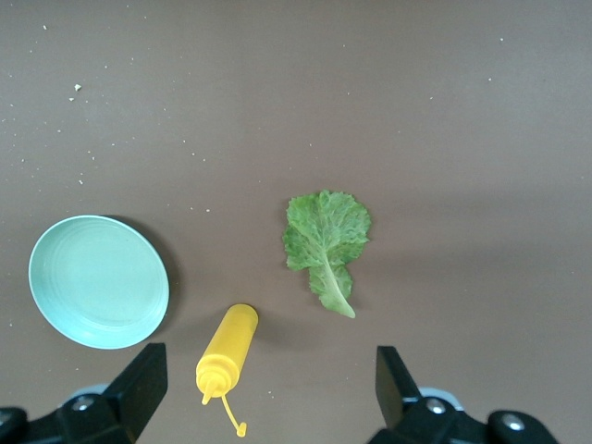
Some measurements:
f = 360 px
With the lettuce leaf and the yellow squeeze bottle compared, the object at the greater distance from the fingertips is the lettuce leaf.
As viewed by the camera, the gripper fingers sit, relative to the mint-green plate at (97,277), on the right.
Looking at the image, the mint-green plate at (97,277) is positioned relative to the yellow squeeze bottle in this vertical direction: up.
